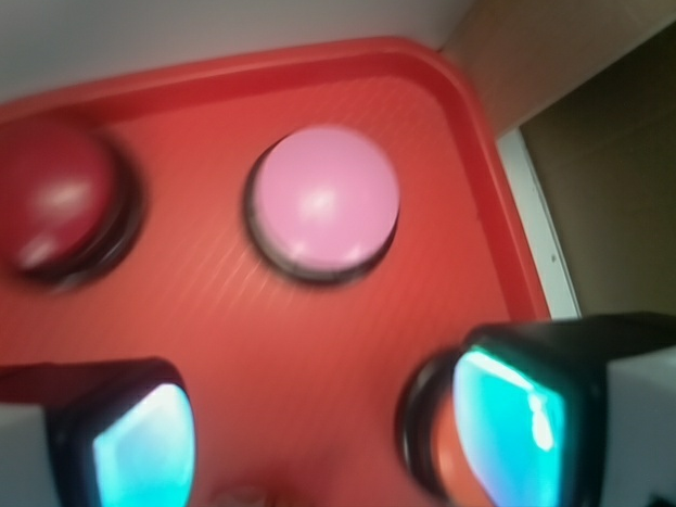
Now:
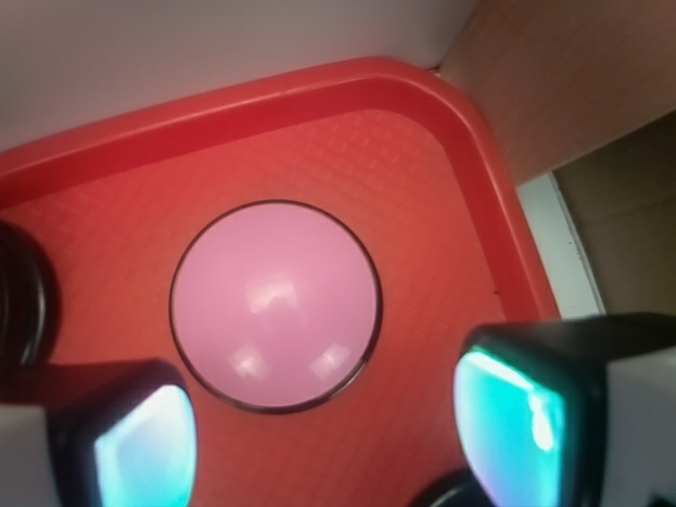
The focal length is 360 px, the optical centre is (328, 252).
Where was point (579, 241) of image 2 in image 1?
[541, 188]
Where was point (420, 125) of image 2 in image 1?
[426, 91]
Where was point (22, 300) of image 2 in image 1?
[123, 190]
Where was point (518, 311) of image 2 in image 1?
[493, 228]
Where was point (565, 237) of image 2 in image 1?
[530, 184]
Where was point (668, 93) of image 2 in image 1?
[594, 61]
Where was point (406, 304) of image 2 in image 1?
[412, 220]
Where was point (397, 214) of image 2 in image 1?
[407, 154]
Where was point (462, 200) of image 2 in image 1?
[455, 148]
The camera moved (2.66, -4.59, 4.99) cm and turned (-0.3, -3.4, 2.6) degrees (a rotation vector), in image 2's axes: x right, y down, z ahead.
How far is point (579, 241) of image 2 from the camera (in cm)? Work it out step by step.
In image 1: (541, 188)
Lens distortion: too large to triangulate
Depth ~ 17.9 cm
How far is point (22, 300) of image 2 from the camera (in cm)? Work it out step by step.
In image 1: (123, 190)
Lens distortion: too large to triangulate
Depth ~ 13.1 cm
